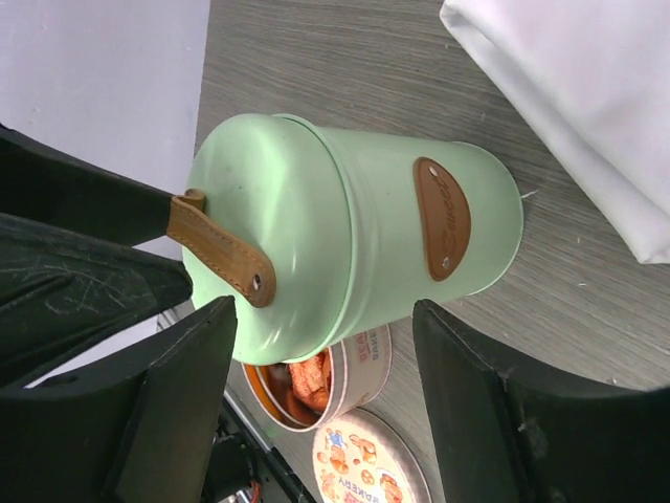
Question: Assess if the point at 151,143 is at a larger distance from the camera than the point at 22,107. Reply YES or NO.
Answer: YES

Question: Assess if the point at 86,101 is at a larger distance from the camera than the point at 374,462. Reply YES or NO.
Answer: YES

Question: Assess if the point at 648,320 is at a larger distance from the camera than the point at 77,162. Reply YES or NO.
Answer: YES

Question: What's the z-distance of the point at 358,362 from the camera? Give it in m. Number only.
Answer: 0.309

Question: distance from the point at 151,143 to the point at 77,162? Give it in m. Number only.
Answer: 0.434

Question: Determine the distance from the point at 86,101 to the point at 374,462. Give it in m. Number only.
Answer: 0.511

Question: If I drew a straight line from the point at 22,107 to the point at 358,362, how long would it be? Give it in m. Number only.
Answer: 0.465

